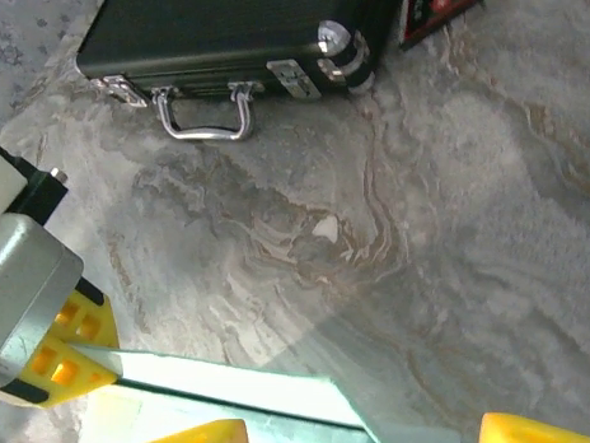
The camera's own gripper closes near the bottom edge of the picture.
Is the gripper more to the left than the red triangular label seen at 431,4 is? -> yes
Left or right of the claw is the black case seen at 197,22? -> left
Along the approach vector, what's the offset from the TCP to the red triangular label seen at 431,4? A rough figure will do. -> 34 cm
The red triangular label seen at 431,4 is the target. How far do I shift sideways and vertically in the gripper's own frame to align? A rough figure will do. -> right: 5 cm, then up: 8 cm
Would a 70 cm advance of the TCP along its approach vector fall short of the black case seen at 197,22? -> no
